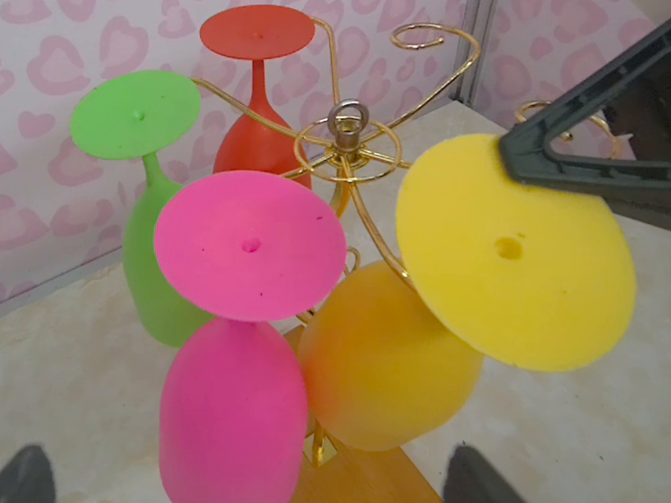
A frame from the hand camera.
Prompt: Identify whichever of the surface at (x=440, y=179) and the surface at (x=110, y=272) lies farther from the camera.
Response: That's the surface at (x=110, y=272).

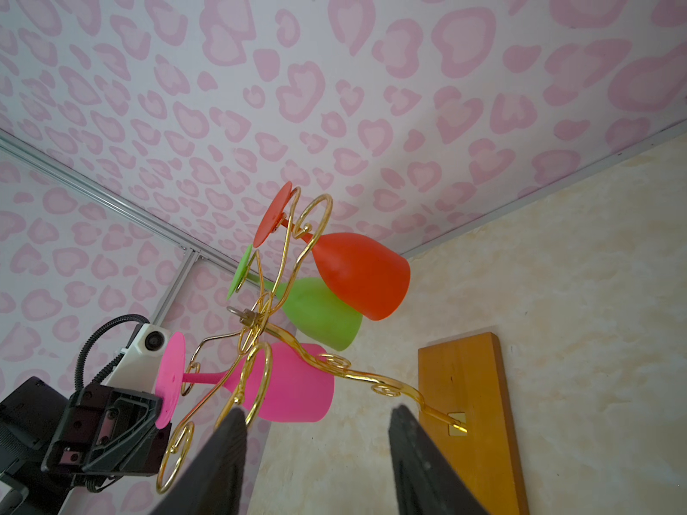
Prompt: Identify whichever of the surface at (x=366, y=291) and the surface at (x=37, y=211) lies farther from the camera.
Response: That's the surface at (x=37, y=211).

